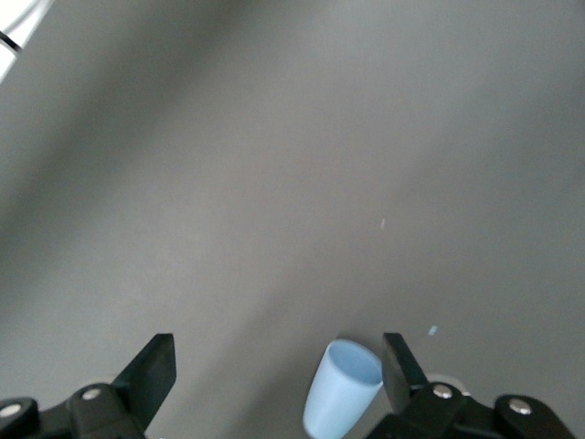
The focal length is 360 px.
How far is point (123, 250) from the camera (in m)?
0.47
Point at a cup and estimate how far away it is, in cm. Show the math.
Position in the image: (343, 392)
Edges: (312, 381), (369, 405)
Size in pixels = √((369 − 312)² + (405 − 381)²) = 62 px
Actual size ≈ 7.4 cm
Depth = focal length × actual size ÷ size in pixels = 360 × 7.4 ÷ 62 = 43.0 cm
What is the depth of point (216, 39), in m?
0.43
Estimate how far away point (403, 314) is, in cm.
45.8
